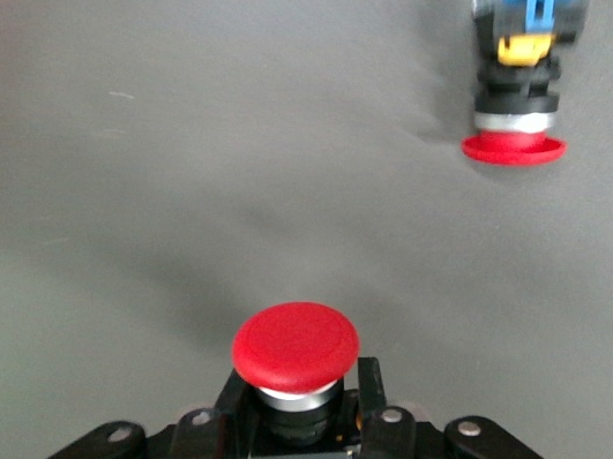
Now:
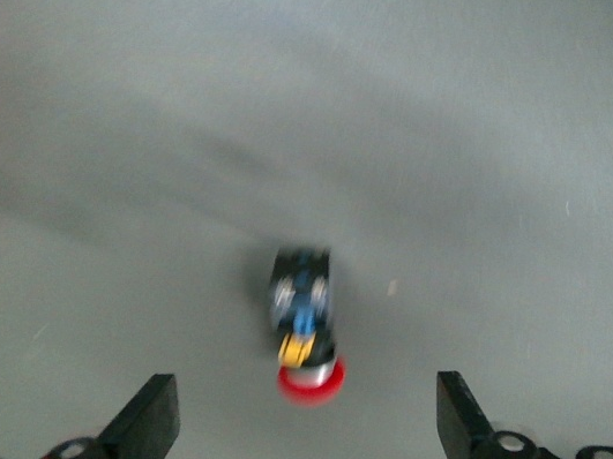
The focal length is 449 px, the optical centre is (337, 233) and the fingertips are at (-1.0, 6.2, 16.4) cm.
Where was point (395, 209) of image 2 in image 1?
out of view
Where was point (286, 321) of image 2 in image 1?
[509, 7]
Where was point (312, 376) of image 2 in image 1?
[523, 129]
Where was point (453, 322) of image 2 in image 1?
out of view
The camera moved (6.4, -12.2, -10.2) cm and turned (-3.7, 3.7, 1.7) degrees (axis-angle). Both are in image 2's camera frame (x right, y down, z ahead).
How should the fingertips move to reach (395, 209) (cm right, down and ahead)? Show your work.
Match in image 1: out of view, so can't triangulate
Estimated depth: about 23.4 cm
Right of the camera = (x - centre x) * depth / focal length = (395 - 337) * 23.4 / 449 = 3.0 cm
Down from the camera = (y - centre y) * depth / focal length = (209 - 233) * 23.4 / 449 = -1.3 cm
Offset = (right, down, depth) - fingertips = (3.0, -1.3, 23.4) - (-1.0, 6.2, 16.4) = (4.0, -7.5, 7.0) cm
Between the fingers? no
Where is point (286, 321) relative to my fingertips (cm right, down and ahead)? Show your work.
Match in image 1: (509, 7)
Lens distortion: small
With the camera's turn undone = (509, 7) rotated by (3.7, -3.7, -1.7) degrees = (475, -30)
Parallax in y = -30 - 321 = -351 px
Pixels from centre = -30 - 233 = -263 px
Depth = (focal length * move down - pixels from centre * move ahead) / parallax = (449 * (-12.2) - (-263) * (-10.2)) / (-351) = (-5477.8 - 2682.6) / (-351) = -8160.4 / (-351) = 23.2 cm
Right of the camera = (x - centre x) * depth / focal length = (286 - 337) * 23.2 / 449 = -2.6 cm
Down from the camera = (y - centre y) * depth / focal length = (321 - 233) * 23.2 / 449 = 4.5 cm
Offset = (right, down, depth) - fingertips = (-2.6, 4.5, 23.2) - (-1.0, 6.2, 16.4) = (-1.6, -1.7, 6.8) cm
Between the fingers? no
